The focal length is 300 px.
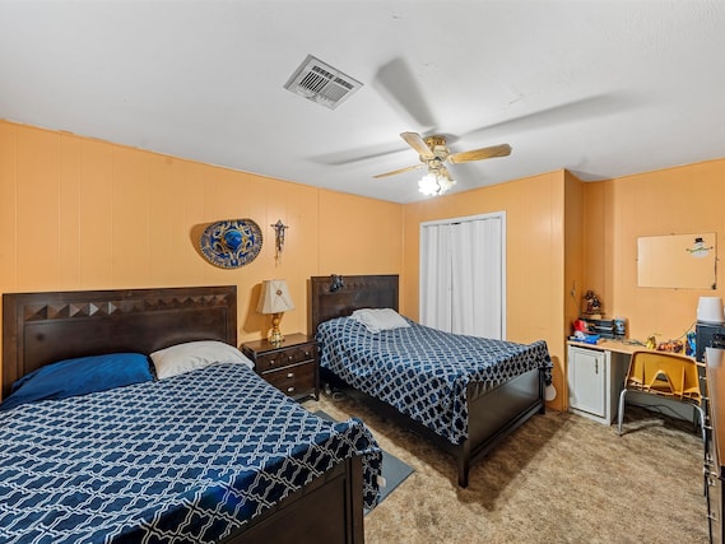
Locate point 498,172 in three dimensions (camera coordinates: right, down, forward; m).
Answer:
(1.40, -1.02, 3.09)

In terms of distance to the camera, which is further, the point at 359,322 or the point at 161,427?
the point at 359,322

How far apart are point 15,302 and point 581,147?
167 inches

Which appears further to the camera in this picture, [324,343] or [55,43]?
[324,343]

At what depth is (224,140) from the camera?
92.3 inches

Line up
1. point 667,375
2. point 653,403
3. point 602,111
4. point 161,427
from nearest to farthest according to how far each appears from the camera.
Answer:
point 161,427 → point 602,111 → point 667,375 → point 653,403

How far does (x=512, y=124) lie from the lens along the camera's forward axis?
6.66ft

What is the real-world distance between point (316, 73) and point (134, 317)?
2.31 m

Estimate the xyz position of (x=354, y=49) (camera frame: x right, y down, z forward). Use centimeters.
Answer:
(-3, -98, 134)

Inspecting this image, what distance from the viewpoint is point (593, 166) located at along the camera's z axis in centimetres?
286

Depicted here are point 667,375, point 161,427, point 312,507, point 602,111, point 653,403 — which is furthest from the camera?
point 653,403

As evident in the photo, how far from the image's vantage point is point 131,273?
2.52 metres

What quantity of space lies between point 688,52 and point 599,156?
140 cm

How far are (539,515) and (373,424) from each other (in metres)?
1.41

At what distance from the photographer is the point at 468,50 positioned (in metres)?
1.35

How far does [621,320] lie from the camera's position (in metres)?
3.17

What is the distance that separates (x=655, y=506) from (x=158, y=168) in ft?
14.1

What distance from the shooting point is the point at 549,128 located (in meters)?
2.09

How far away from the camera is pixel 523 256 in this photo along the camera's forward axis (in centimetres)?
330

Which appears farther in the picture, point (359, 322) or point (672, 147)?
point (359, 322)

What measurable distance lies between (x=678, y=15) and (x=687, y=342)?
2894 mm

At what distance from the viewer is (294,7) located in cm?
113

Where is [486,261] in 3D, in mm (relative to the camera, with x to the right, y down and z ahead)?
(1501, -123, 3661)
